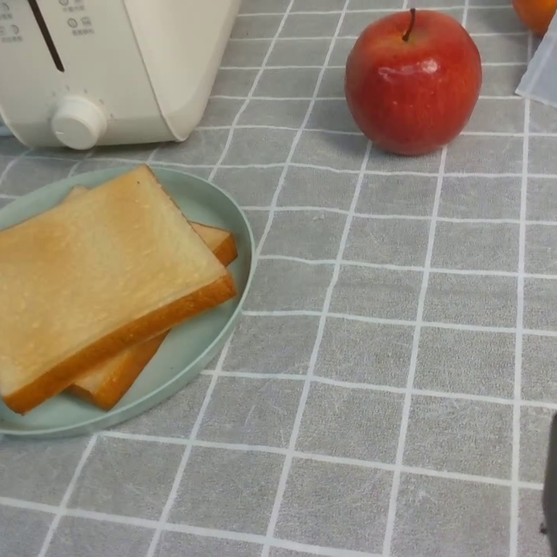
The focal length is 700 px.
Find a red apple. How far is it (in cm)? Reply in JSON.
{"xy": [413, 60], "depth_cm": 39.2}
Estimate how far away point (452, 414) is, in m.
0.317
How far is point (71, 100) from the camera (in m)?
0.427
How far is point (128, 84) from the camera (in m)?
0.422
